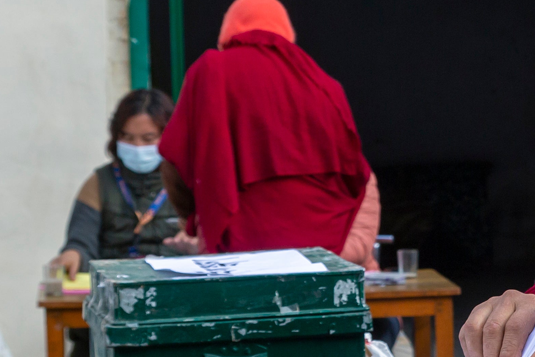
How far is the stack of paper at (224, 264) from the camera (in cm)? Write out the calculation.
Endpoints: (154, 269), (308, 259)
Physical span: about 28.1 cm
Span in pixels = sqrt((308 - 154)^2 + (269 - 259)^2) = 154 px
Focal length: about 3120 px
Distance from the camera = focal length * physical span / span in pixels = 3120 * 28.1 / 154 = 569.3 cm
